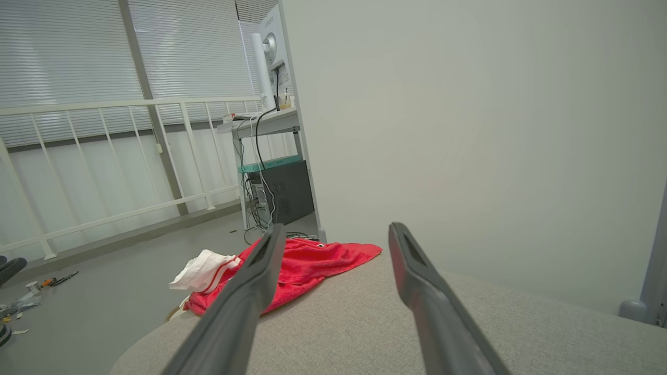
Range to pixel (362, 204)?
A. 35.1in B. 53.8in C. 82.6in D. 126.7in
A

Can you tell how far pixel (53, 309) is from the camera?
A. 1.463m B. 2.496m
A

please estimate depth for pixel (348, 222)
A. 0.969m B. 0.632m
A

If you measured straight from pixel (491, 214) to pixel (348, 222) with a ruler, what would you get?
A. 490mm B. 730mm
A

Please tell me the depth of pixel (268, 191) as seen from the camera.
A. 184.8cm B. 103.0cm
A

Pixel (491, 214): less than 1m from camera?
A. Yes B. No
A

